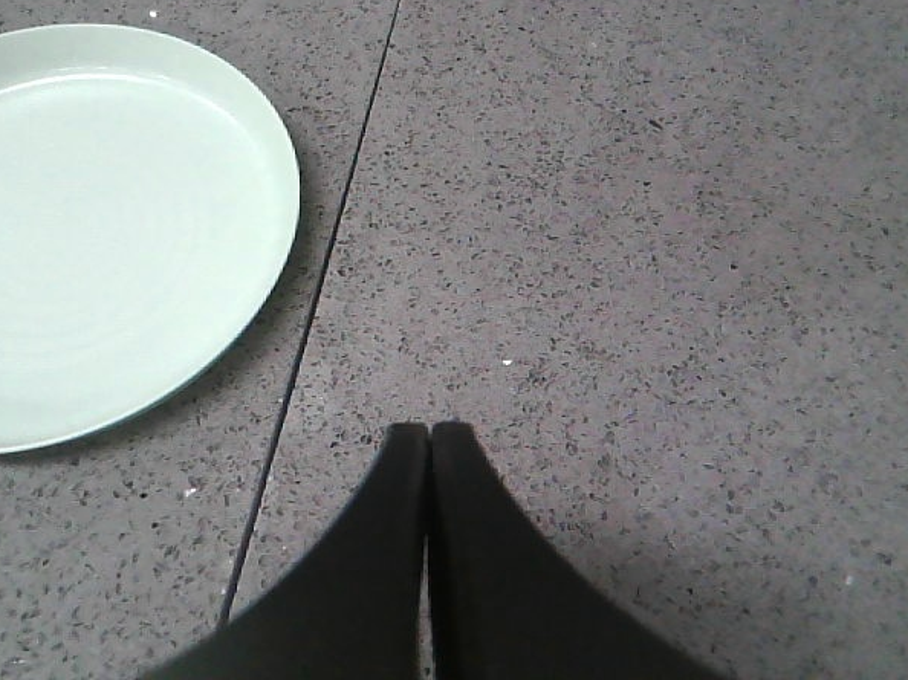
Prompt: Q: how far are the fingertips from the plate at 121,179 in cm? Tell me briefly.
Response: Around 23.2cm to the plate at 121,179.

